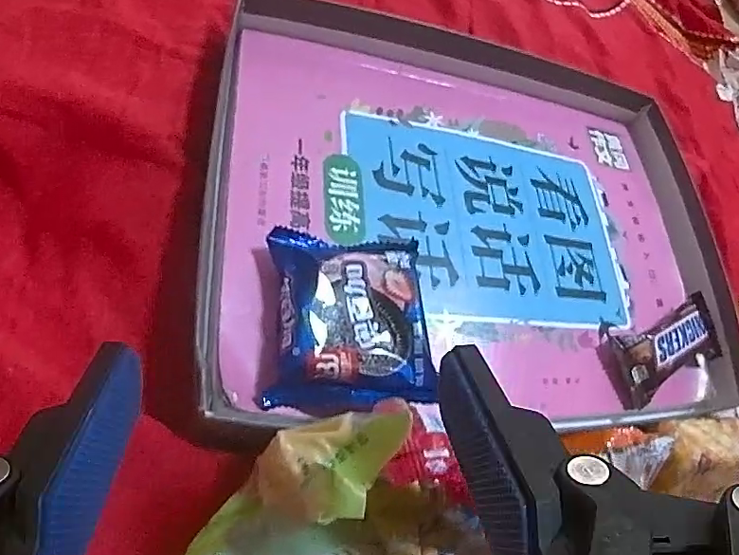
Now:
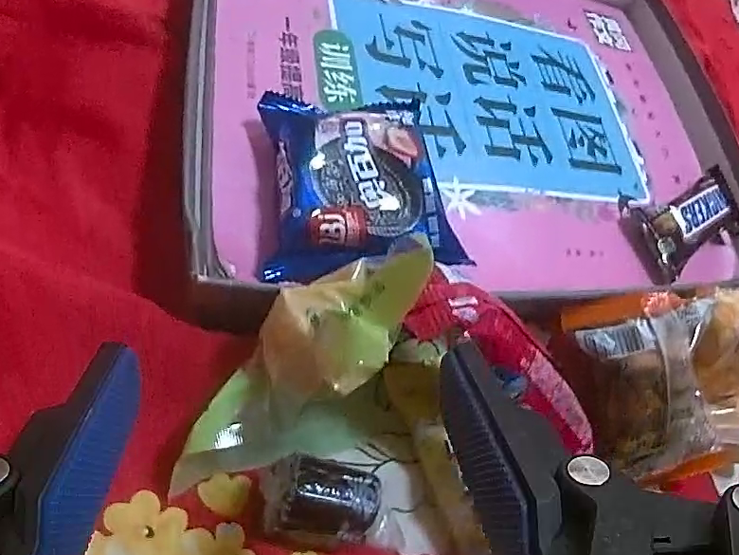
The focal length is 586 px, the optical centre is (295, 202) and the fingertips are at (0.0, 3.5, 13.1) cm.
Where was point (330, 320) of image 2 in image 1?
[318, 470]
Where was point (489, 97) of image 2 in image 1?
[485, 226]
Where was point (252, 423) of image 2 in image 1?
[244, 536]
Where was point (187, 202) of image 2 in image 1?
[198, 343]
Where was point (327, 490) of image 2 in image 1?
out of view
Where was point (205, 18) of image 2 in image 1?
[222, 146]
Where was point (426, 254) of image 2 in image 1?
[408, 422]
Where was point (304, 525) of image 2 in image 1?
out of view
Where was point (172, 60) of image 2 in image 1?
[190, 185]
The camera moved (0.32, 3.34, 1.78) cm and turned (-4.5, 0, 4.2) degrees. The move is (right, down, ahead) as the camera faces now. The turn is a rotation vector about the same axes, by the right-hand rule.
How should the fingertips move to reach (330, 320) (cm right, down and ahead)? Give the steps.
Same point in image 1: (318, 470)
Lens distortion: too large to triangulate
Depth ≈ 13.6 cm
Right of the camera = (x − centre x) × depth ÷ focal length = (330 − 295) × 13.6 ÷ 586 = 0.8 cm
Down from the camera = (y − centre y) × depth ÷ focal length = (320 − 202) × 13.6 ÷ 586 = 2.7 cm
Offset = (right, down, depth) − fingertips = (0.8, 2.7, 13.6) − (0.0, 3.5, 13.1) = (0.8, -0.8, 0.5) cm
Between the fingers? maybe
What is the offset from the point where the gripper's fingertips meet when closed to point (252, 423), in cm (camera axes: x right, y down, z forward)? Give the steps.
Same point in image 1: (244, 536)
Lens distortion: too large to triangulate
Depth ≈ 15.6 cm
Right of the camera ≈ -1.2 cm
Down from the camera ≈ 6.2 cm
Offset = (right, down, depth) − fingertips = (-1.2, 6.2, 15.6) − (0.0, 3.5, 13.1) = (-1.2, 2.7, 2.5) cm
Between the fingers? no
